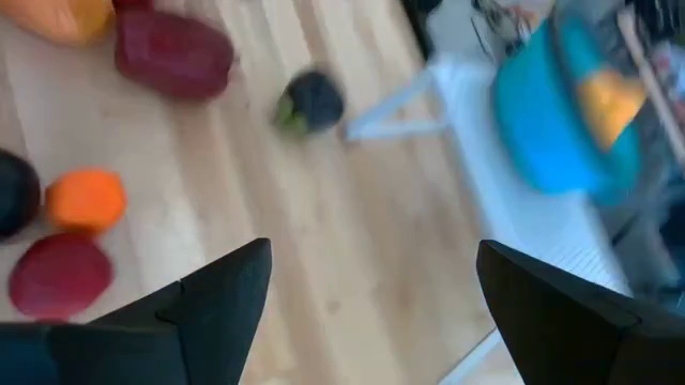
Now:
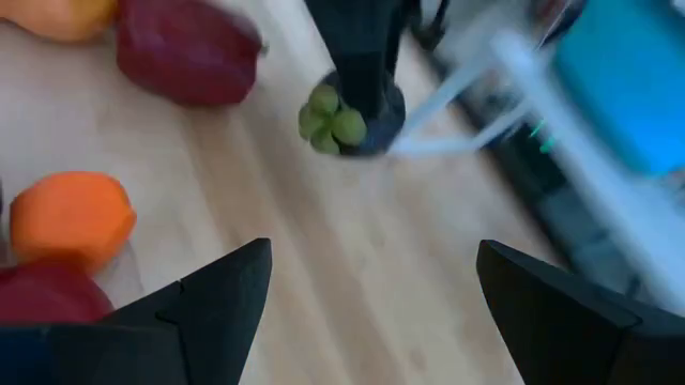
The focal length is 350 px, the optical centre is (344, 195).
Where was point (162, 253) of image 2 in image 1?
[147, 220]
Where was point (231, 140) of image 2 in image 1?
[207, 127]
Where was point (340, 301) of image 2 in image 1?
[280, 259]
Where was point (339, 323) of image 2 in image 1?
[276, 276]
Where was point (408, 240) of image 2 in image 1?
[349, 213]
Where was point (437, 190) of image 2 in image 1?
[388, 170]
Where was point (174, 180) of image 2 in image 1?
[159, 162]
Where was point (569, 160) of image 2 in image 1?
[468, 179]
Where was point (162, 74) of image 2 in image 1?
[150, 79]
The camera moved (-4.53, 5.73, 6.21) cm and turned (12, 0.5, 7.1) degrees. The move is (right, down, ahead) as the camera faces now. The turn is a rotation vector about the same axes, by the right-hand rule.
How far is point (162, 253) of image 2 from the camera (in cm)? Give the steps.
Match in image 1: (147, 220)
Lens distortion: small
Corrected for the turn = (147, 220) rotated by (-12, -0.5, -7.1) degrees = (143, 322)
Disparity in y = 322 - 253 = 69 px
Pixels from centre = 322 - 195 = 127 px
Depth = (focal length * move down - pixels from centre * move ahead) / disparity = (350 * 5.73 - 127 * 6.21) / 69 = (2005.5 - 788.67) / 69 = 1216.83 / 69 = 17.6 cm
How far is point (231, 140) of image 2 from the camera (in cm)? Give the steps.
Match in image 1: (207, 127)
Lens distortion: small
Corrected for the turn = (207, 127) rotated by (-12, -0.5, -7.1) degrees = (203, 218)
Disparity in y = 218 - 140 = 78 px
Pixels from centre = 218 - 195 = 23 px
Depth = (focal length * move down - pixels from centre * move ahead) / disparity = (350 * 5.73 - 23 * 6.21) / 78 = (2005.5 - 142.83) / 78 = 1862.67 / 78 = 23.9 cm
